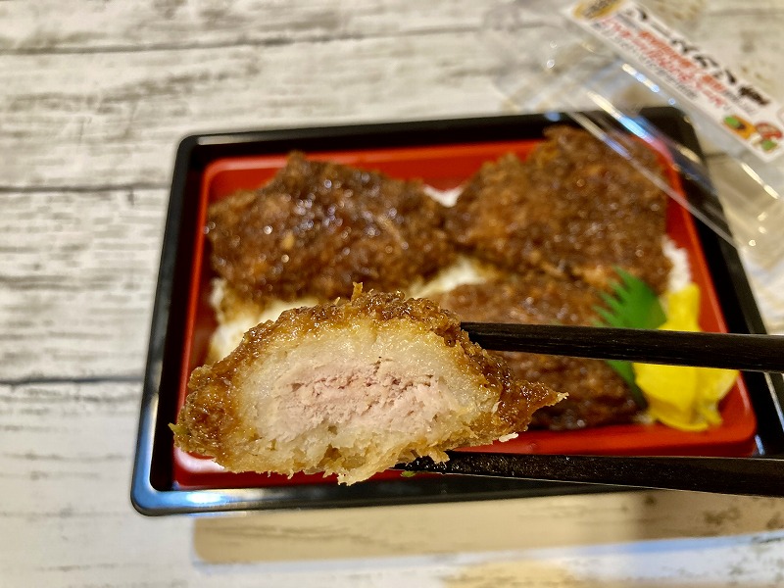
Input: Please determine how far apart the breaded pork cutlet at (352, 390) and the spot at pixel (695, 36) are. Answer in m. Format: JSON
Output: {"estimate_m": 0.179}
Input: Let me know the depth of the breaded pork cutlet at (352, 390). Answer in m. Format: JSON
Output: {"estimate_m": 0.158}
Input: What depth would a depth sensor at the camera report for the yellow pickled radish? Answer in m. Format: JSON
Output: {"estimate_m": 0.200}
